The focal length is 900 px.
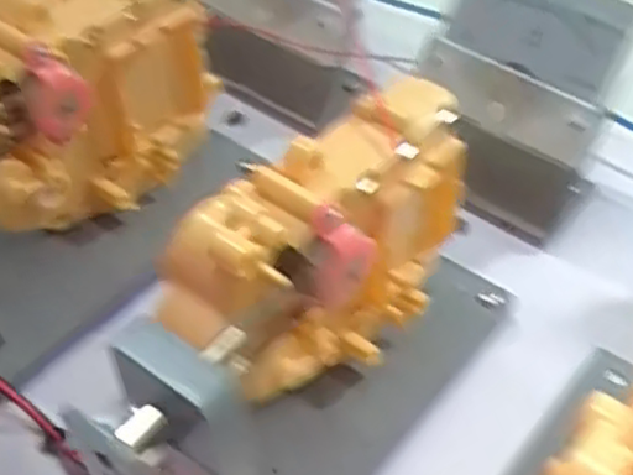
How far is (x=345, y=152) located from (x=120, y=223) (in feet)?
0.358

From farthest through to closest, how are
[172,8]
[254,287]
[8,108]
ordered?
[172,8] → [8,108] → [254,287]

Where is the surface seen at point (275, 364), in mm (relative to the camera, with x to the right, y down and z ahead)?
(-9, 29, 207)

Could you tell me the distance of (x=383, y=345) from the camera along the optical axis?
0.265 meters

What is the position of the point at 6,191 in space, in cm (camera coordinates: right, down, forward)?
(-8.5, -1.3, 25.1)

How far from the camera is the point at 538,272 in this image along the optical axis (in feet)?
0.957

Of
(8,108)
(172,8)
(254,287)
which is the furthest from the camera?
(172,8)

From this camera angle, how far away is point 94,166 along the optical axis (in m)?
0.286

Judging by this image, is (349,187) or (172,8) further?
(172,8)

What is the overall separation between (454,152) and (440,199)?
1.4 cm

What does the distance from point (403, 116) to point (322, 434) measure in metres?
0.090

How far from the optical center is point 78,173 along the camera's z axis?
0.921ft

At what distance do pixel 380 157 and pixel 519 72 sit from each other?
0.296 ft

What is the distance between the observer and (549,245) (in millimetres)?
301

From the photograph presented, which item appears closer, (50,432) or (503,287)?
(50,432)

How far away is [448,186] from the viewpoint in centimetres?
24.1

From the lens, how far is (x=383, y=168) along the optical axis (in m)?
0.221

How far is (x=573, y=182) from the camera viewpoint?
0.313 m

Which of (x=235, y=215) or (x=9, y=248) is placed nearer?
(x=235, y=215)

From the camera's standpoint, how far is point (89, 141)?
27.4cm

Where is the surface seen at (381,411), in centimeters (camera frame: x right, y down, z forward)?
(1.9, 5.0, 25.9)

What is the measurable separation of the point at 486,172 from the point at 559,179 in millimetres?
29

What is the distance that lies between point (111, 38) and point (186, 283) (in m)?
0.089
